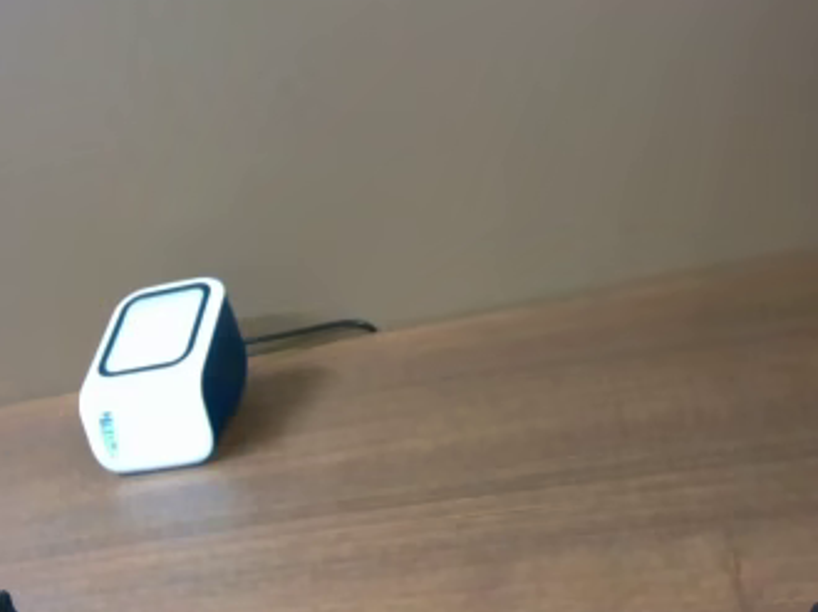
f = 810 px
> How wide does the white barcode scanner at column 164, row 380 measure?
I'd estimate 11.1 cm.
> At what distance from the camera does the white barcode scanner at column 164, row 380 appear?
Roughly 51.1 cm.
